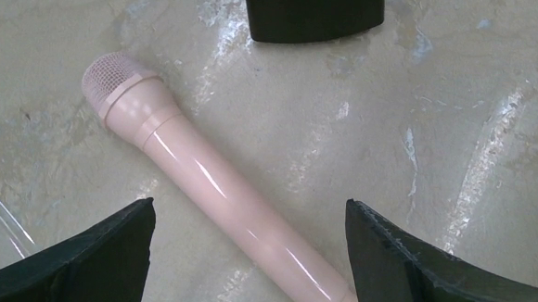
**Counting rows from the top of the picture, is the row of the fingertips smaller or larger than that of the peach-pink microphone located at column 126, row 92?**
larger

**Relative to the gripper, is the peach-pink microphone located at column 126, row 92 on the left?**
yes

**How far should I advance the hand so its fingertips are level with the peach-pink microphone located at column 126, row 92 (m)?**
about 0.105 metres

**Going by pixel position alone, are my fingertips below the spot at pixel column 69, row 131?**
yes

